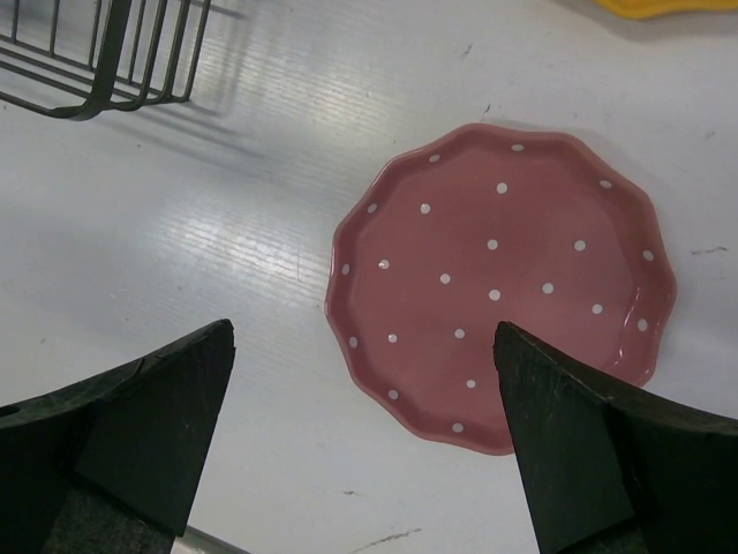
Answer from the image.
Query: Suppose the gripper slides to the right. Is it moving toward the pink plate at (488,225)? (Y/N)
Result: Y.
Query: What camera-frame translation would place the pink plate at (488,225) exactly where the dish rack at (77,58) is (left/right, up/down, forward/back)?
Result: Left by 0.27 metres, up by 0.12 metres, forward by 0.03 metres.
